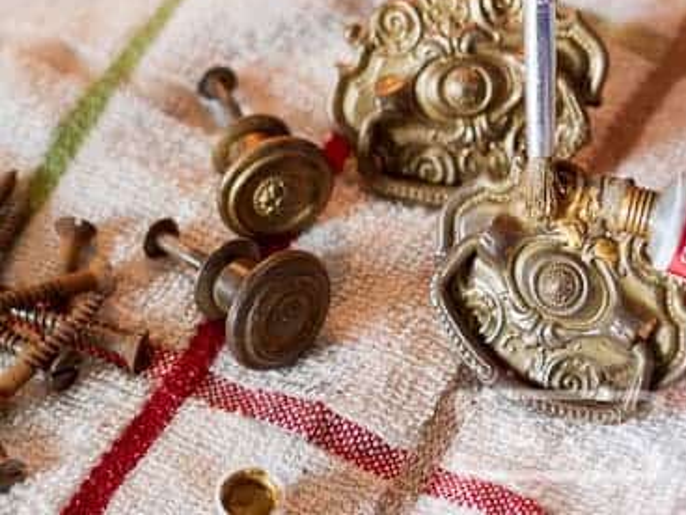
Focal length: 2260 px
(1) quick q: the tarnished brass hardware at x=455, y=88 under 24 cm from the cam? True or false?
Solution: False.
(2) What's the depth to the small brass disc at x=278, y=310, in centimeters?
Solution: 52 cm.
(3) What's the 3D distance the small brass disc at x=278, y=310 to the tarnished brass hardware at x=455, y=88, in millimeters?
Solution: 73 mm.
